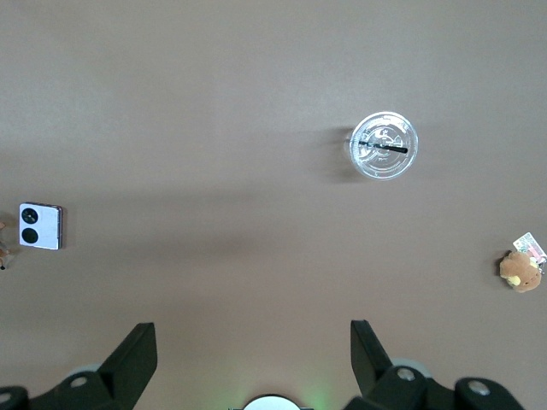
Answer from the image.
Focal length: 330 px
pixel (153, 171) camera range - 63.2 cm
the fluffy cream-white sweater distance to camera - not in the image
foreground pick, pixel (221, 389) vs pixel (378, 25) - pixel (378, 25)
